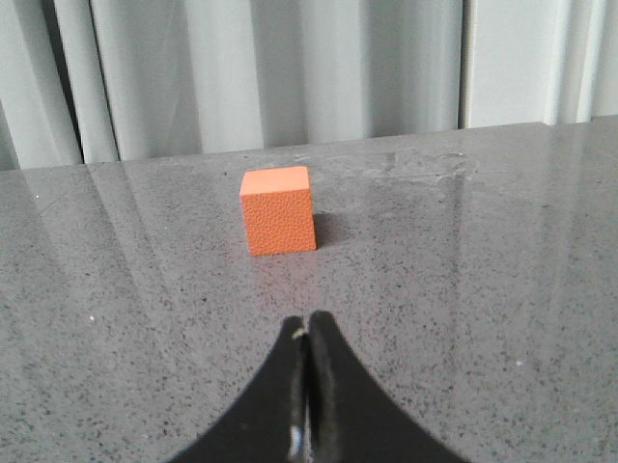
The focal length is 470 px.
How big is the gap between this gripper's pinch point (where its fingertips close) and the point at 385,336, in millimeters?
201

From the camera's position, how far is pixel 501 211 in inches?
18.00

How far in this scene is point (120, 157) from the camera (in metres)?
0.745

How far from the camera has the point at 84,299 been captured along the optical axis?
0.381 m

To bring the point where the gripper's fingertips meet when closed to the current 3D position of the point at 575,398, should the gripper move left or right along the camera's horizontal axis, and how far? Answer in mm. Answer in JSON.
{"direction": "right", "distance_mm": 136}

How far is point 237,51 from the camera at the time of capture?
67.9 cm

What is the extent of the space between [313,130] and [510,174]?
0.988 feet

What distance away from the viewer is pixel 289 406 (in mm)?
75

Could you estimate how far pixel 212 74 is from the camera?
69.5 cm

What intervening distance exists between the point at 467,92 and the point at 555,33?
13.2cm

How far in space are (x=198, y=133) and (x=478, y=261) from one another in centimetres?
49.8

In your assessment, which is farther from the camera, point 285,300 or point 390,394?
point 285,300

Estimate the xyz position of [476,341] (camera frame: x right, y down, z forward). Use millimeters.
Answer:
(105, 75, 294)

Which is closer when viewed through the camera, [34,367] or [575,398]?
[575,398]

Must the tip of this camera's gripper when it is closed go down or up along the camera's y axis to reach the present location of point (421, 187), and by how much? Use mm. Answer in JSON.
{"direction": "up", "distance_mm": 69}

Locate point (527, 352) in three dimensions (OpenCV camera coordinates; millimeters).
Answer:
(131, 78, 282)

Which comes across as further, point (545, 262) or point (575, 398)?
point (545, 262)

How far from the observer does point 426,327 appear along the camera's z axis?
1.021ft

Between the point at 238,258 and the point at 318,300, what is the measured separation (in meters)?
0.102

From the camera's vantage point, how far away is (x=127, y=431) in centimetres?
25.6

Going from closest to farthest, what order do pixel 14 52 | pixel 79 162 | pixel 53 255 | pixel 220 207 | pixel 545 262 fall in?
pixel 545 262, pixel 53 255, pixel 220 207, pixel 14 52, pixel 79 162

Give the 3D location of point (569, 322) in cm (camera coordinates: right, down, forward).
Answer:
(16.6, 6.5, 30.3)

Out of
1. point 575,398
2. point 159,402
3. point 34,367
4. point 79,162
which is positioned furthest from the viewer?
point 79,162

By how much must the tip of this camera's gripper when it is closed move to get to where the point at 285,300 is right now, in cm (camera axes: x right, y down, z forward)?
(-1.8, 2.8, 23.8)

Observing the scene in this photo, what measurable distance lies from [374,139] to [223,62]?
9.81 inches

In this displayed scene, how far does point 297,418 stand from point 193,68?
0.687 meters

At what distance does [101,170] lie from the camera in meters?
0.702
